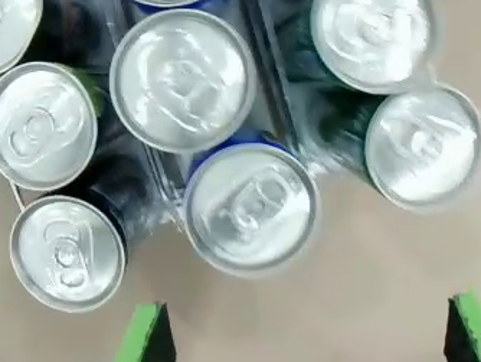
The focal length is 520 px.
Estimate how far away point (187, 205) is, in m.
0.187
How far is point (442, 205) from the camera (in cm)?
21.0
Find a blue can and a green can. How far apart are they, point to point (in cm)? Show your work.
Blue can: pixel (252, 208), depth ≈ 19.3 cm
Green can: pixel (415, 143), depth ≈ 20.1 cm
Gap across the image ≈ 6.7 cm
Depth gap = 20.1 - 19.3 = 0.8 cm
Distance = √(gap across the image² + depth gap²) = √(6.7² + 0.8²) = 6.7 cm
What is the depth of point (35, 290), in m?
0.198
